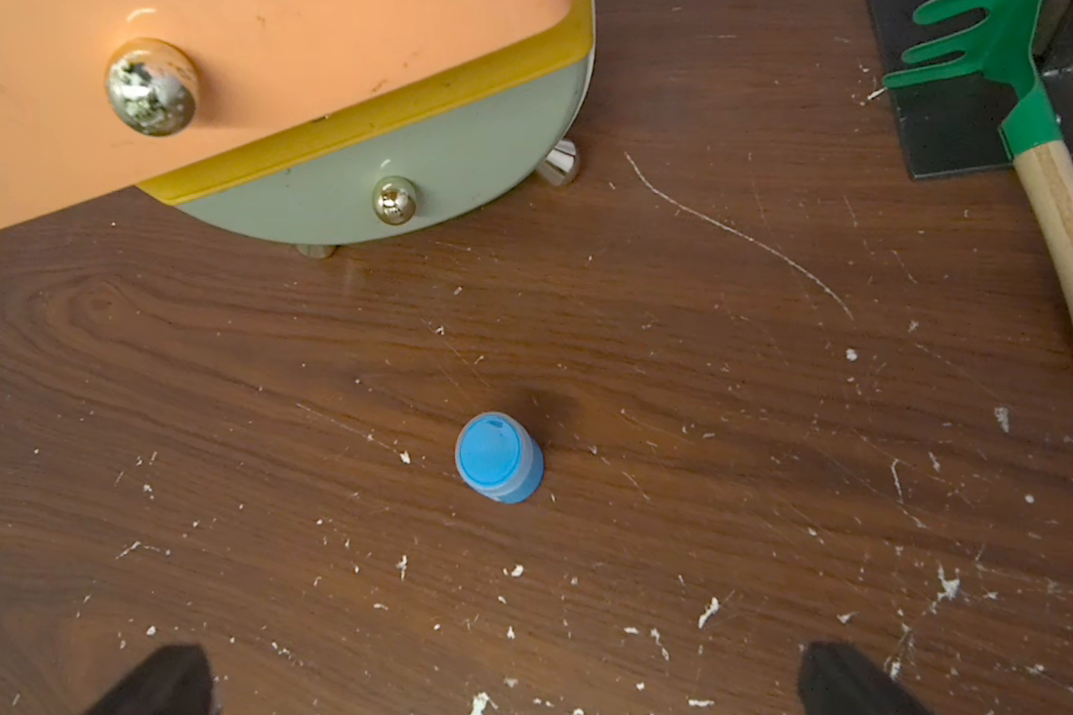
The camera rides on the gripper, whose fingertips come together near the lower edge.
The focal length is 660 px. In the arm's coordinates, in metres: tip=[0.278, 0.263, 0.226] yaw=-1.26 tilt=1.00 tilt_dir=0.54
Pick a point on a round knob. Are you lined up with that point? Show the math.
Round knob: at (149, 74)
Going straight down, the gripper lands at: (647, 693)
Gap right in the image: about -0.084 m
Gap up in the image: about 0.129 m
Image right, in the arm's axes = (cos(yaw), sin(yaw)) = (cos(-1.26), sin(-1.26)) = (0.306, -0.952)
Image up, in the arm's axes = (-sin(yaw), cos(yaw)) = (0.952, 0.306)
Move = gap right * image right + gap up * image up = -0.084 * (0.306, -0.952) + 0.129 * (0.952, 0.306) = (0.097, 0.119) m
New position = tip + move = (0.278, 0.263) + (0.097, 0.119) = (0.375, 0.382) m
Distance to move = sqrt(0.097^2 + 0.119^2) = 0.154 m
Lined up (within 0.02 m)? 0.154 >= 0.02, so no
